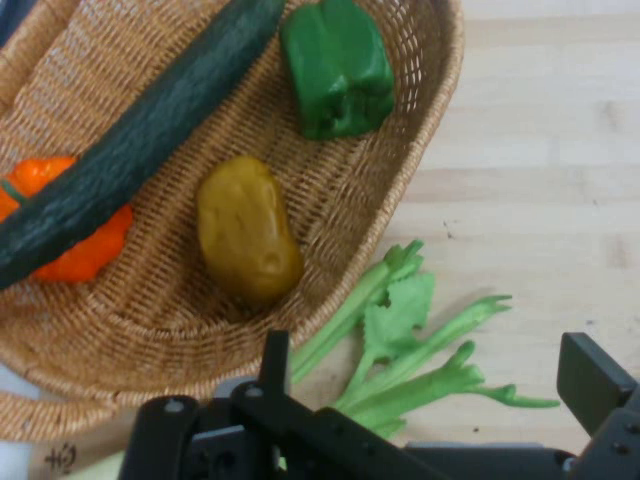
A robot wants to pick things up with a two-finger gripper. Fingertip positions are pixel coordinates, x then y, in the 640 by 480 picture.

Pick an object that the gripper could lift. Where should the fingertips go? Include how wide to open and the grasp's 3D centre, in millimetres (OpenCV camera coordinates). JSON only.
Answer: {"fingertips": [[188, 257], [307, 217]], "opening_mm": 77, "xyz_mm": [-44, -1, 375]}

